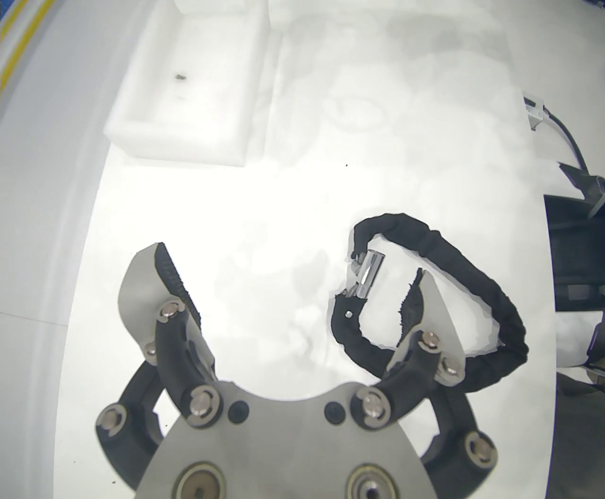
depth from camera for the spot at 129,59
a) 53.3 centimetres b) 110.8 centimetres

b)

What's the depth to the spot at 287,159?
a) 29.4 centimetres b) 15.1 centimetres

a)

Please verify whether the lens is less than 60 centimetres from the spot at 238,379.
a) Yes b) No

a)

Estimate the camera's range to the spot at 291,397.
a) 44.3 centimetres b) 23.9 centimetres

b)

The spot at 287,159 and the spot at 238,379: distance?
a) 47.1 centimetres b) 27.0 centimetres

b)

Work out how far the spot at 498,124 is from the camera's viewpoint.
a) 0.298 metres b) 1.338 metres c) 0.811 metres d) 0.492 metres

a)

